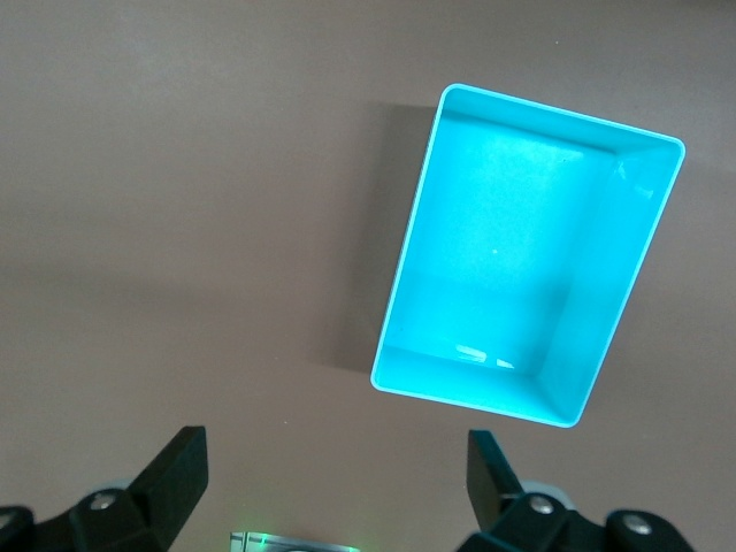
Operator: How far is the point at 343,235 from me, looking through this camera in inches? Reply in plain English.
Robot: Looks like 21.6 in.
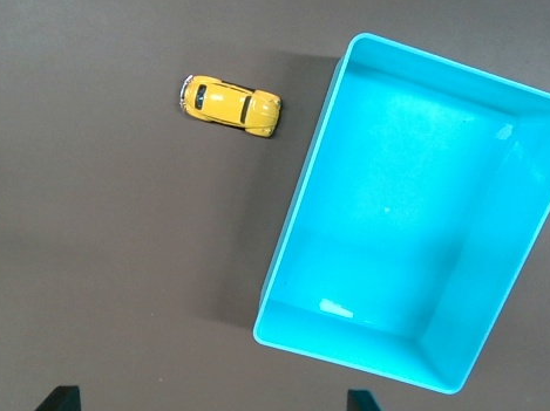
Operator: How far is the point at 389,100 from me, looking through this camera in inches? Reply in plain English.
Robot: Looks like 20.9 in.
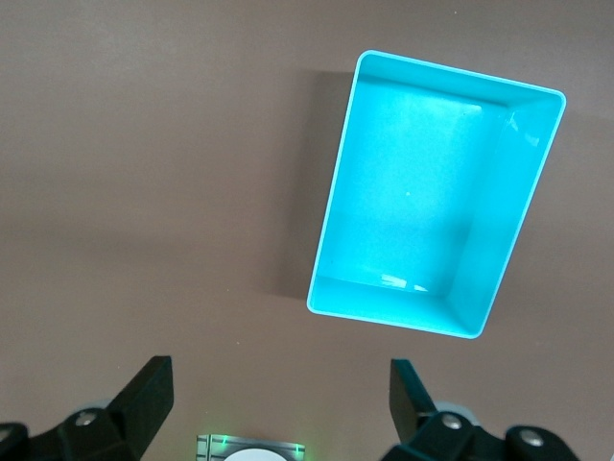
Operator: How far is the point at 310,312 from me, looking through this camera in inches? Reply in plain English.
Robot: Looks like 23.7 in.
